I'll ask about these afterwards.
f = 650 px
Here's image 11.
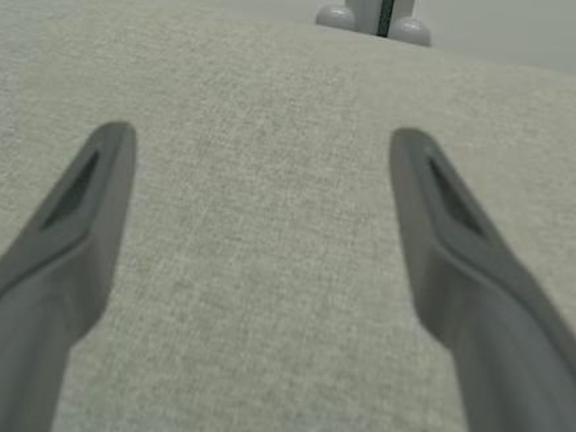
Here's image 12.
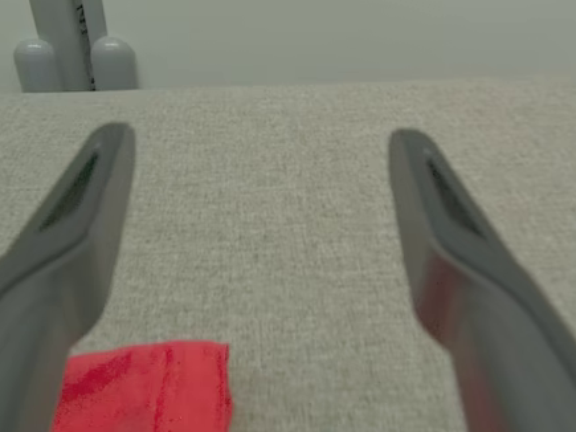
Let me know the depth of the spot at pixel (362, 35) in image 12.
56.3 cm.
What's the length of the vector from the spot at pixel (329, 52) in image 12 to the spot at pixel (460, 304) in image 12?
51.7 cm.
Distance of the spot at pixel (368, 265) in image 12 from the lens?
20.9 cm.
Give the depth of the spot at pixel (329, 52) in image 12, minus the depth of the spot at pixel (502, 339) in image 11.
49.9 cm.
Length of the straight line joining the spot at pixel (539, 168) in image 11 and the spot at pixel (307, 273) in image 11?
10.1 cm.
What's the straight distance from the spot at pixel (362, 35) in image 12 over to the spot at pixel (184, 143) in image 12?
34.4 cm.
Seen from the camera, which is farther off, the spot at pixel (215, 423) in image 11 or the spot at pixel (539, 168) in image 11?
The spot at pixel (539, 168) in image 11.
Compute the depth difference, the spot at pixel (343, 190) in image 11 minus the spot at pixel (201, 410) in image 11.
5.8 cm.
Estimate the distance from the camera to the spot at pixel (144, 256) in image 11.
17.7 cm.
